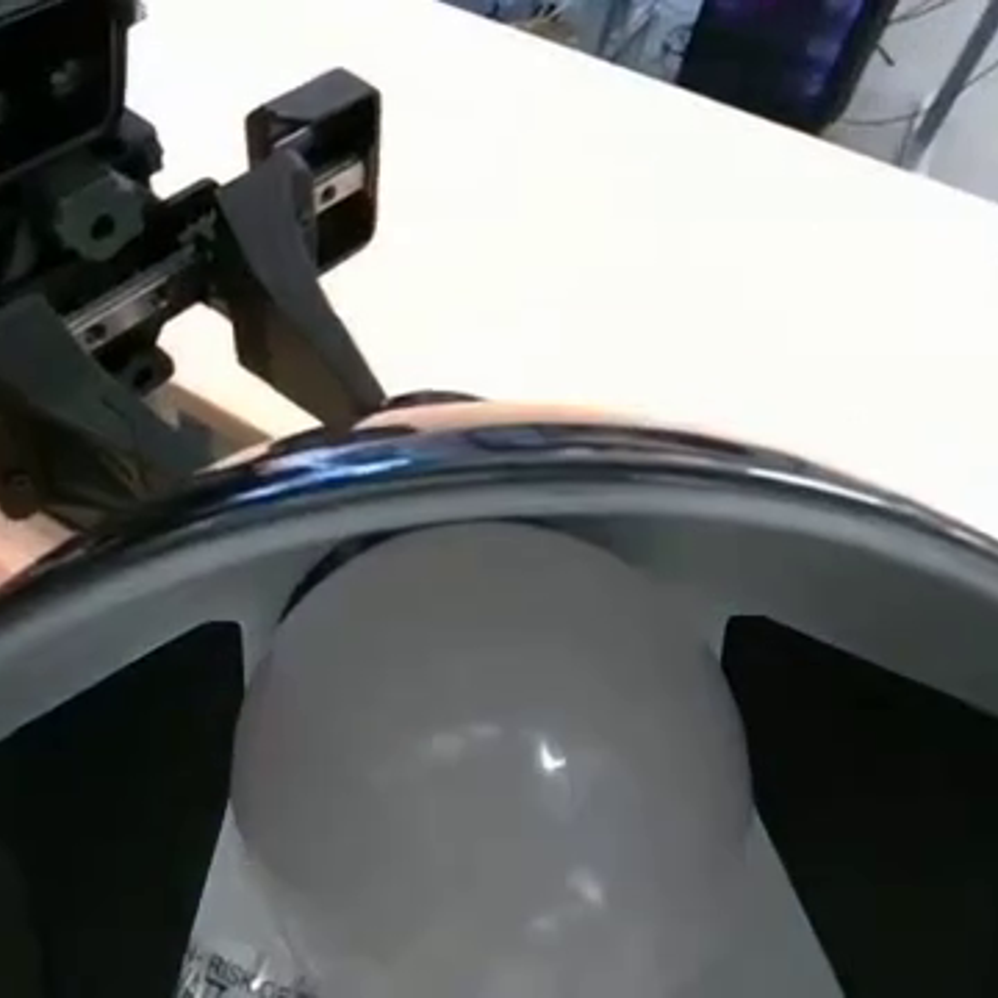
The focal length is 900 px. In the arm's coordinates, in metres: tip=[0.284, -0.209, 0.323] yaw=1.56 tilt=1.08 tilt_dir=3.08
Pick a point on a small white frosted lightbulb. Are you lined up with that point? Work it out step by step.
Small white frosted lightbulb: at (458, 730)
Going straight down, the gripper lands at: (490, 653)
Offset right in the image ≈ -0.006 m
Offset up in the image ≈ -0.015 m
Image right, in the arm's axes = (cos(yaw), sin(yaw)) = (cos(1.56), sin(1.56)) = (0.011, 1.000)
Image up, in the arm's axes = (-sin(yaw), cos(yaw)) = (-1.000, 0.011)
Move = offset right × image right + offset up × image up = -0.006 × (0.011, 1.000) + (-0.015) × (-1.000, 0.011) = (0.015, -0.006) m
Target = tip + move = (0.284, -0.209) + (0.015, -0.006) = (0.299, -0.215) m
Length of the move = √(0.015² + (-0.006)²) = 0.016 m
Lined up (within 0.02 m)? 0.016 < 0.02, so yes
